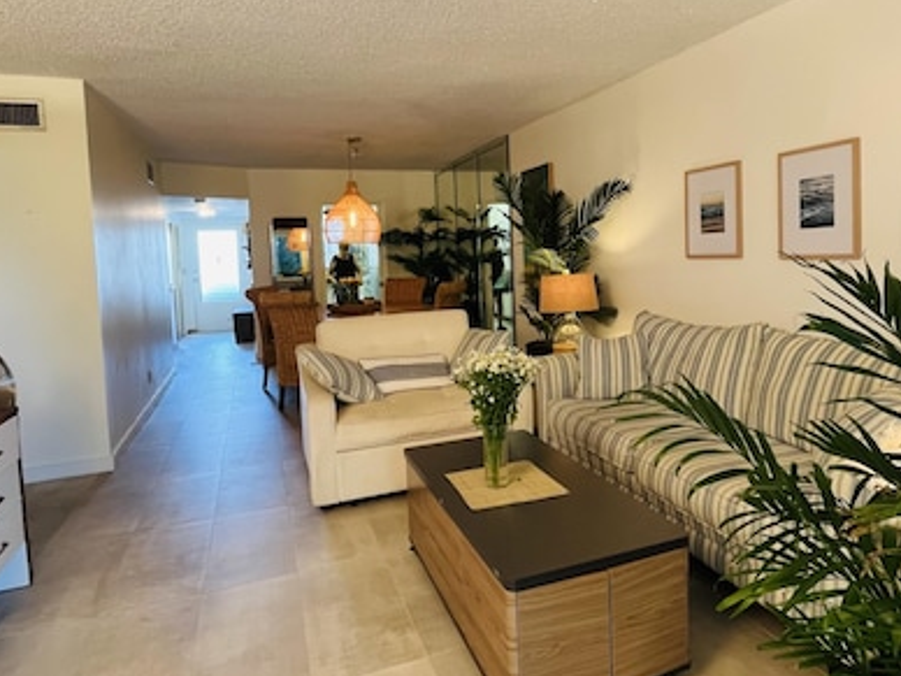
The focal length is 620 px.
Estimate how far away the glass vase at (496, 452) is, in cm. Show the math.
Endpoints: (494, 425), (495, 488)
Actual span: about 23.4 cm
Apparent span = sqrt((495 - 494)^2 + (488 - 425)^2) = 63 px
Distance from the camera = focal length * actual span / apparent span = 620 * 23.4 / 63 = 230.3 cm
